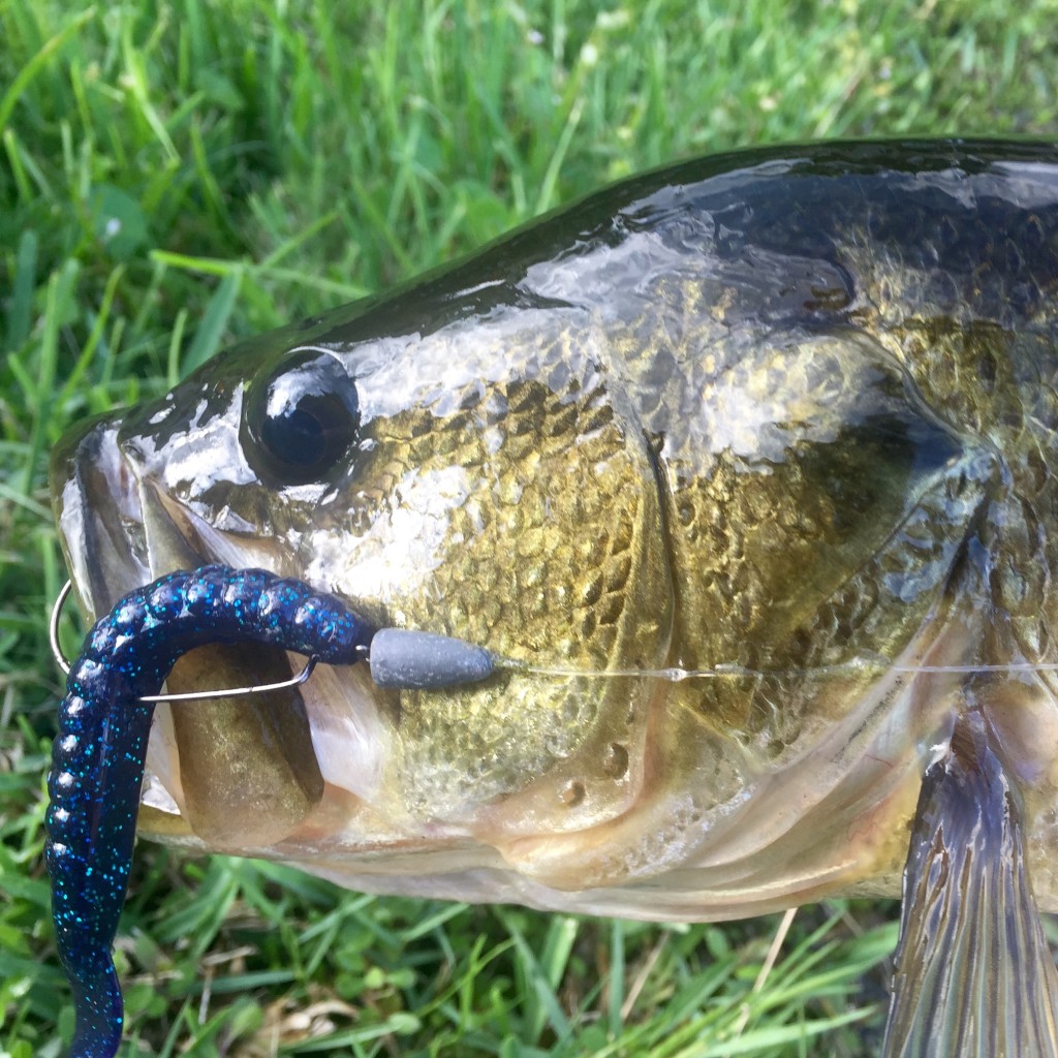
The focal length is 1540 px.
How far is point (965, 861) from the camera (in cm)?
22.4
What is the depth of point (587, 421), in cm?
21.7
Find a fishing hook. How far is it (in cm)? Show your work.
Position in the image: (184, 695)
Endpoints: (48, 634), (365, 654)
Span in the image = √((365 - 48)² + (654 - 634)²) = 318 px
Real span ≈ 4.7 cm
Depth = focal length · real span / span in the image = 1540 · 4.7 / 318 = 22.8 cm
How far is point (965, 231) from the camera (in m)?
0.224
